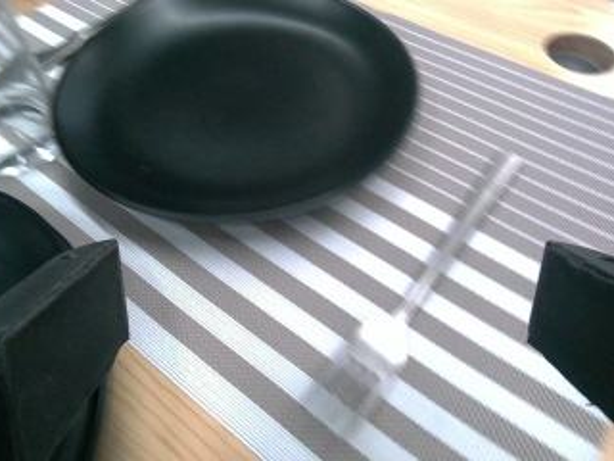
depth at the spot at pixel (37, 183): 0.230 m
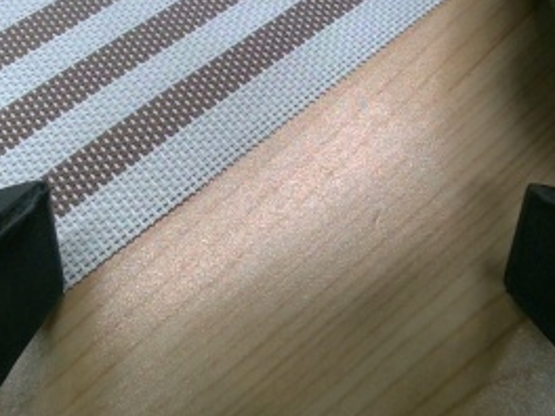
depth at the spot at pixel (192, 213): 0.101 m
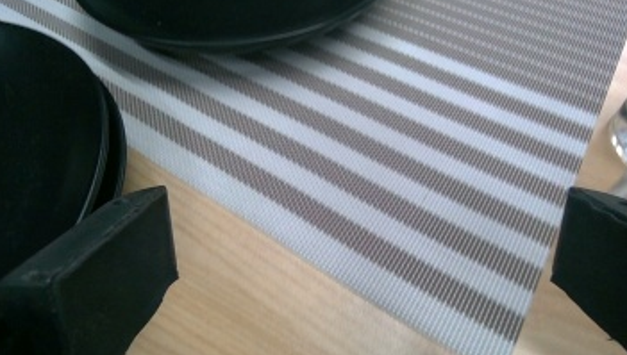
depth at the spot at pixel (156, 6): 0.250 m
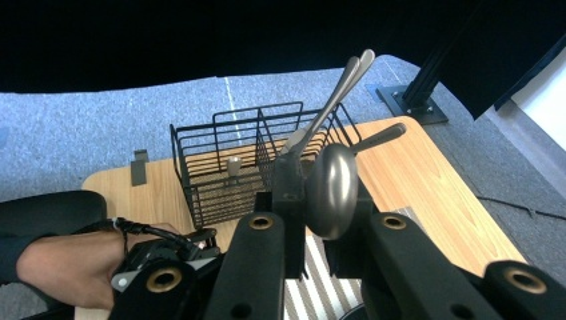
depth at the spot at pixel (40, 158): 1.133 m
